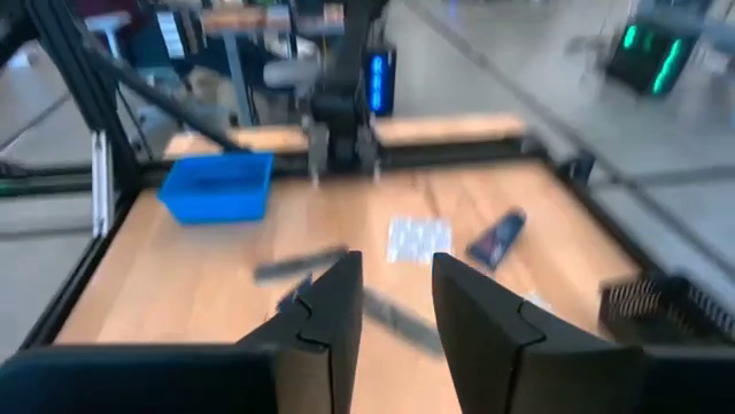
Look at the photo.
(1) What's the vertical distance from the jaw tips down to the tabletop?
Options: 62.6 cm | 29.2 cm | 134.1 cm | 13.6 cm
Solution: 29.2 cm
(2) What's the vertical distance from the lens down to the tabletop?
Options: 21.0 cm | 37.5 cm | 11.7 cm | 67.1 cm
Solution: 37.5 cm
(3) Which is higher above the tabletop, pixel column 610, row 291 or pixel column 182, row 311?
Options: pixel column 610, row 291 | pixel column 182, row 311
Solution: pixel column 610, row 291
